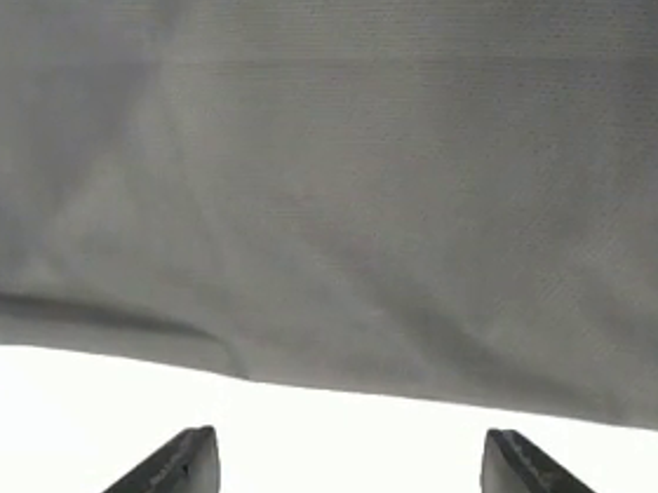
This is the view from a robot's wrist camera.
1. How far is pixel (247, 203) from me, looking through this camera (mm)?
243mm
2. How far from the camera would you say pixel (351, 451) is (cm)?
28.9cm
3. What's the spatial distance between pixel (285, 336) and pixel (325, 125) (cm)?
6.4cm
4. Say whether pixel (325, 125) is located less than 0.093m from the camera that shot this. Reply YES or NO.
NO
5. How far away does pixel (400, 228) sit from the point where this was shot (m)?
0.230m
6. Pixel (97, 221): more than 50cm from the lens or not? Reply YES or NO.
NO
